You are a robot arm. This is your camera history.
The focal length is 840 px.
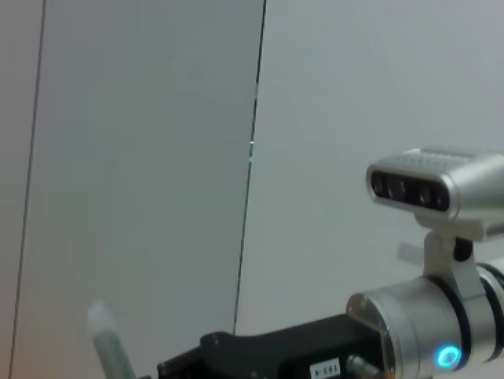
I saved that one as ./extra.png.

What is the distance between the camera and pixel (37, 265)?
66.7 cm
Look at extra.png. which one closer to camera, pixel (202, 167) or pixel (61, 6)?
pixel (61, 6)
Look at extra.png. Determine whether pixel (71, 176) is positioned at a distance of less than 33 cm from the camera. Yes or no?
no
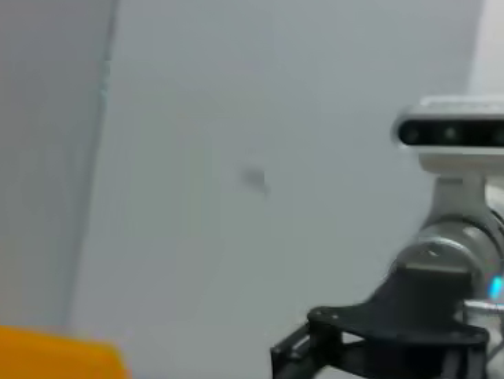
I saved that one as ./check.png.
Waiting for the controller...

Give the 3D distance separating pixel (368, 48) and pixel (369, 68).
2.1 cm
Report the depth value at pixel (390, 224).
93.6 cm
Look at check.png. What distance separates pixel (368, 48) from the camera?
93.7 cm
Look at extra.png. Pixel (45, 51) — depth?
65.8 cm
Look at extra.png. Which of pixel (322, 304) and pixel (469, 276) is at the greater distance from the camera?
pixel (322, 304)
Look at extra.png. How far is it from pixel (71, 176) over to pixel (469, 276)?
35.4 cm
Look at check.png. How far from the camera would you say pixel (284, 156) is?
95.5 cm
